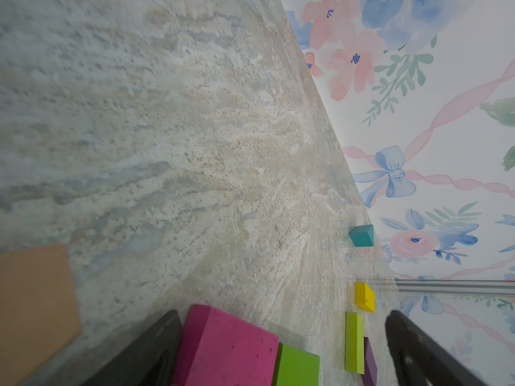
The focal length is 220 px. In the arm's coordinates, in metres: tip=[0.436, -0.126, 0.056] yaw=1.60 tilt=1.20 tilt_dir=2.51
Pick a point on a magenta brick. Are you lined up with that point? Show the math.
Magenta brick: at (227, 347)
Where the gripper would land, going straight down: (236, 314)
Offset right in the picture: about -0.004 m
Offset up in the picture: about -0.012 m
Picture right, in the arm's axes = (cos(yaw), sin(yaw)) = (cos(1.60), sin(1.60)) = (-0.029, 1.000)
Picture up, in the arm's axes = (-sin(yaw), cos(yaw)) = (-1.000, -0.029)
Move = offset right * picture right + offset up * picture up = -0.004 * (-0.029, 1.000) + (-0.012) * (-1.000, -0.029) = (0.012, -0.004) m
Target = tip + move = (0.436, -0.126) + (0.012, -0.004) = (0.448, -0.130) m
Length of the move = sqrt(0.012^2 + (-0.004)^2) = 0.013 m
Lined up (within 0.02 m)? 0.013 < 0.02, so yes
